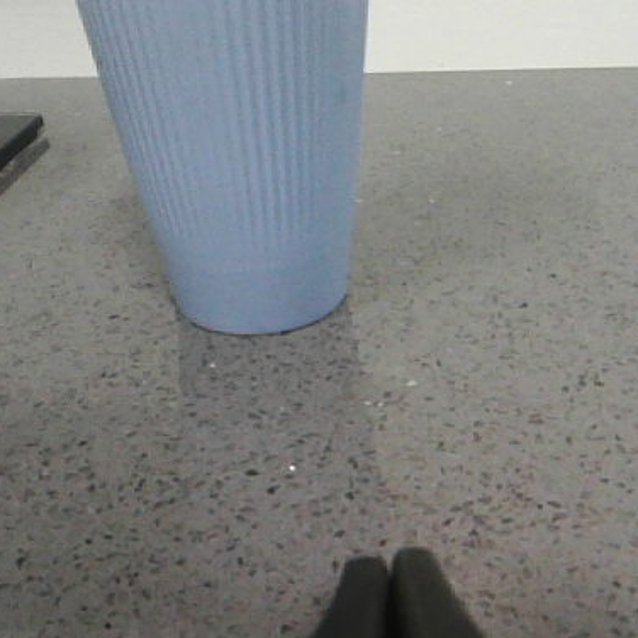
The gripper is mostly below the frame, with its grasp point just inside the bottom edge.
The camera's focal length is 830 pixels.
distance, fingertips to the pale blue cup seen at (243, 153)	14 centimeters
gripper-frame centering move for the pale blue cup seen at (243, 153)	4 centimeters left, then 5 centimeters up
